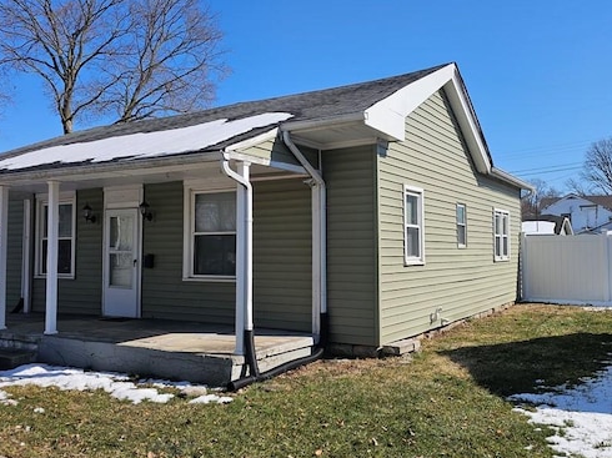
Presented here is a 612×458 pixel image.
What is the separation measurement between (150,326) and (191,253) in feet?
4.35

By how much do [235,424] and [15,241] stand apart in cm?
895

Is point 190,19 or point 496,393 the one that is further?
point 190,19

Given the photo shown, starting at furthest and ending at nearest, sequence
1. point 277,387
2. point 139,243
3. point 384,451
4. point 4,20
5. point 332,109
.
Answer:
point 4,20, point 139,243, point 332,109, point 277,387, point 384,451

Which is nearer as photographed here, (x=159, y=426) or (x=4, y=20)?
(x=159, y=426)

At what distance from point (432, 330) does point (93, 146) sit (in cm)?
668

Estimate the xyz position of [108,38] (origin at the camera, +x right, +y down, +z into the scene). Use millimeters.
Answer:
(-9442, -9147, 26444)

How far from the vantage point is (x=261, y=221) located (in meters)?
8.58

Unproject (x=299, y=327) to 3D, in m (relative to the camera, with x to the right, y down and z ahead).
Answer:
(-0.09, 1.45, 8.18)

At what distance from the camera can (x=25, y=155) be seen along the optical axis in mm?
10847

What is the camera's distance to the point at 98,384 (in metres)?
6.67

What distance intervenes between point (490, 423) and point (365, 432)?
112 cm

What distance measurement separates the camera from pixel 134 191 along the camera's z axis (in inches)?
395

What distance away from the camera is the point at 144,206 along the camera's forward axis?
9.80 m

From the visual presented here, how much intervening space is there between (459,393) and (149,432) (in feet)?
10.2

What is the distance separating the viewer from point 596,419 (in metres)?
4.81

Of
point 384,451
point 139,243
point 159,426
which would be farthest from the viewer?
point 139,243

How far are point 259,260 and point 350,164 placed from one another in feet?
6.85

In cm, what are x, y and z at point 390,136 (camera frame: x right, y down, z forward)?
(119, -130, 765)

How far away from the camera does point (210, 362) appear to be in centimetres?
651

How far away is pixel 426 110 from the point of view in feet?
31.4

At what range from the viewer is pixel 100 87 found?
26246 millimetres

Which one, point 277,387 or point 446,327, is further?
point 446,327
